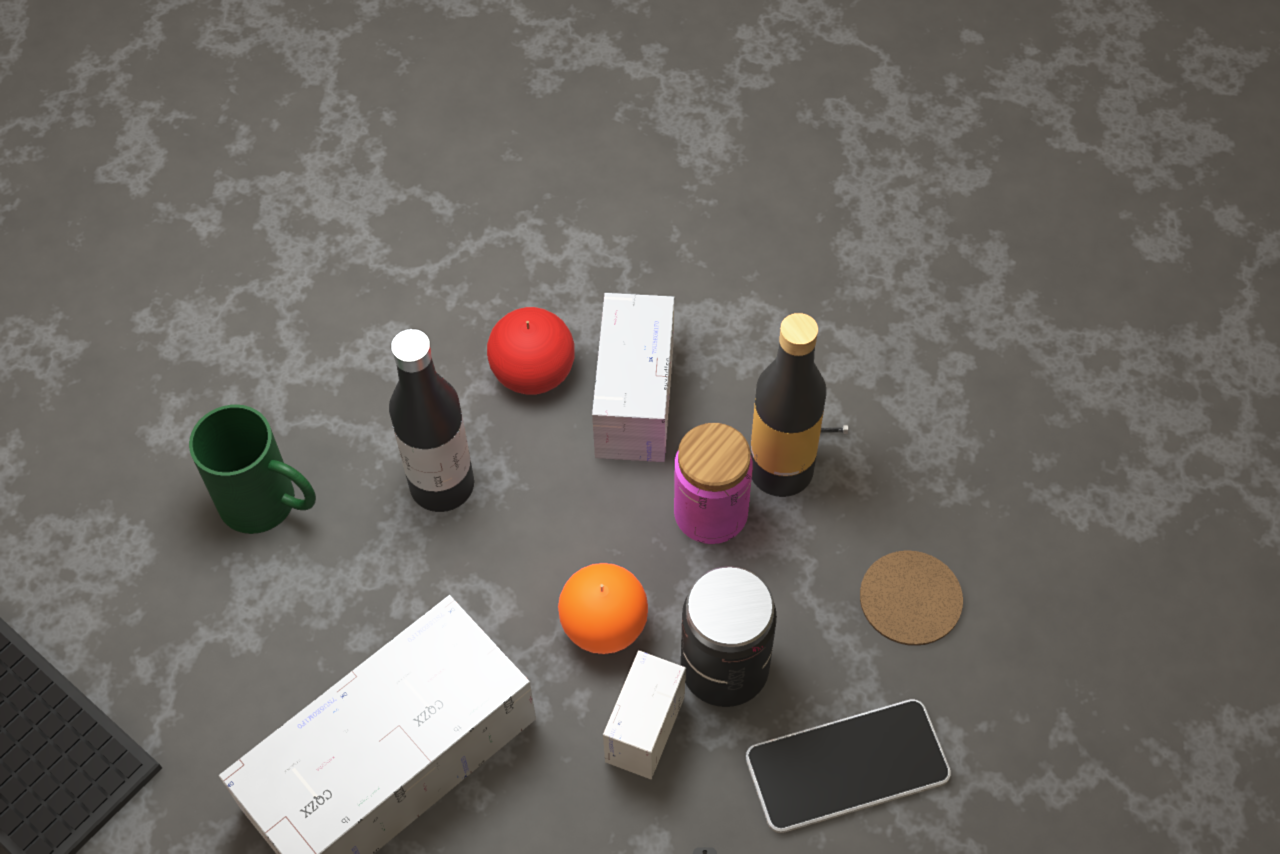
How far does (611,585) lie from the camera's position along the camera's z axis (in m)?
1.436

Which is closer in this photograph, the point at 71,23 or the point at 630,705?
the point at 630,705

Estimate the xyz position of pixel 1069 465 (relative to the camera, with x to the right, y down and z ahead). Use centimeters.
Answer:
(39.6, 3.6, 157.1)

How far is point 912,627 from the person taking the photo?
58.50 inches

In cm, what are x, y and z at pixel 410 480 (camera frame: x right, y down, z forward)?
(-20.5, 4.8, 152.1)

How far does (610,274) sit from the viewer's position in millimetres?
1686

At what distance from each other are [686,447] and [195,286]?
0.553 metres

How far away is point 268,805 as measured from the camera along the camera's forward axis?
1.326m

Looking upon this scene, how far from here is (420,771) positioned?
1340mm

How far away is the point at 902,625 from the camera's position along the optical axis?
1.487 meters

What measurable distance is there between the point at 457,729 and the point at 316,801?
122 mm

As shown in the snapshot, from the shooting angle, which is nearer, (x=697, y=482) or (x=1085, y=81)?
(x=697, y=482)

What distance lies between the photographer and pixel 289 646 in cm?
148.6

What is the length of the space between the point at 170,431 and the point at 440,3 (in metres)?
0.588

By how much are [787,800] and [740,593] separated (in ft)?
0.600

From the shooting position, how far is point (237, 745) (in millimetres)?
1441

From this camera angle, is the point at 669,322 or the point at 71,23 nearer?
the point at 669,322
